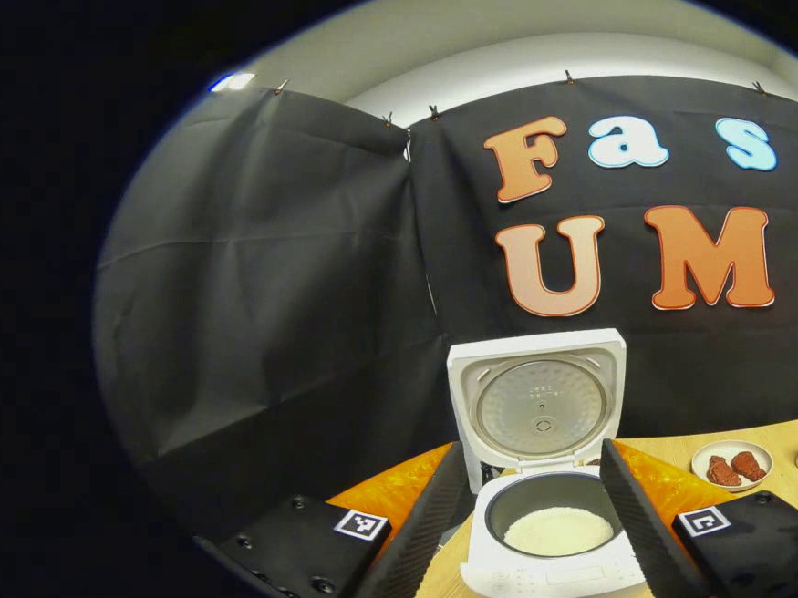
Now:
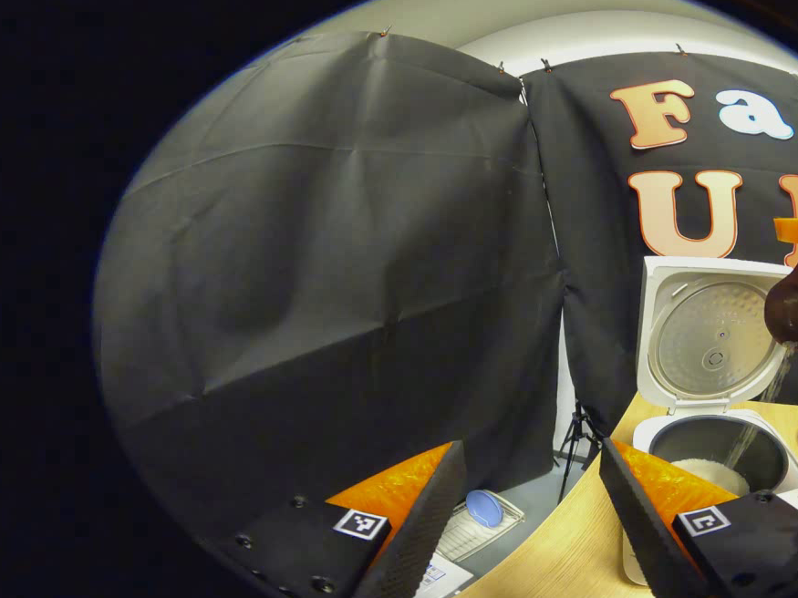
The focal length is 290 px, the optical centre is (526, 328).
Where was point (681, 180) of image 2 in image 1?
[544, 232]
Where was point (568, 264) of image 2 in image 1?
[448, 328]
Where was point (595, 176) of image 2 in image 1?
[467, 234]
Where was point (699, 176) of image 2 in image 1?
[560, 225]
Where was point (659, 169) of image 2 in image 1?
[524, 222]
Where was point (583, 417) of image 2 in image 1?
hidden
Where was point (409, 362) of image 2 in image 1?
[298, 435]
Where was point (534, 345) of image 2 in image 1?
[421, 406]
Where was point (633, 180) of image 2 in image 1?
[499, 237]
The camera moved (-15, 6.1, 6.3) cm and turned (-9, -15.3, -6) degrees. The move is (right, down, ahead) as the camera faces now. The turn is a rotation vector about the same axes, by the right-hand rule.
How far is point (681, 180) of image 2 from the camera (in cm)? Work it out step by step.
Same point in image 1: (544, 232)
Lens distortion: too large to triangulate
Depth ≈ 66.4 cm
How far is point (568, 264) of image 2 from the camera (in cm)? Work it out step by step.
Same point in image 1: (448, 328)
Lens distortion: too large to triangulate
Depth ≈ 103.2 cm
